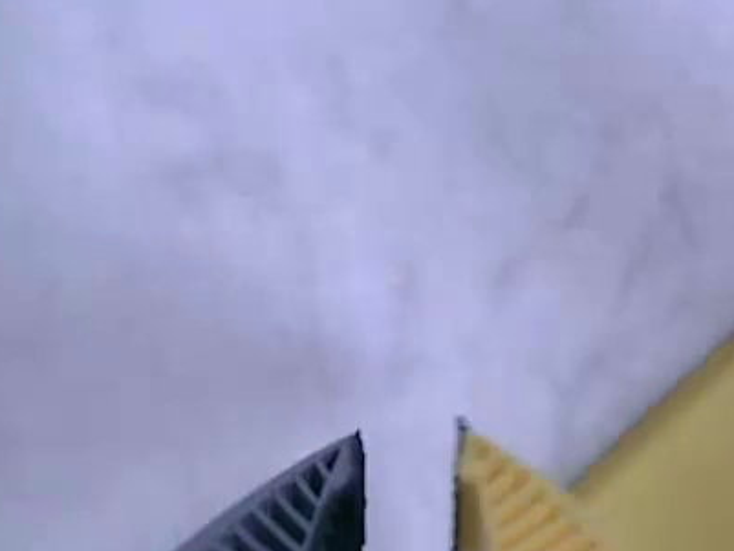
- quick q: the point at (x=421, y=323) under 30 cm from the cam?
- yes
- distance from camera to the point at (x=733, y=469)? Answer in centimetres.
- 13 cm
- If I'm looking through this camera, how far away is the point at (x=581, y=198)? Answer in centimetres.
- 14 cm
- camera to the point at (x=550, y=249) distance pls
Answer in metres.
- 0.14 m
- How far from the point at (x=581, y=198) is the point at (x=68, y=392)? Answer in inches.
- 4 in
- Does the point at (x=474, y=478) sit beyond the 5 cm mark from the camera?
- yes
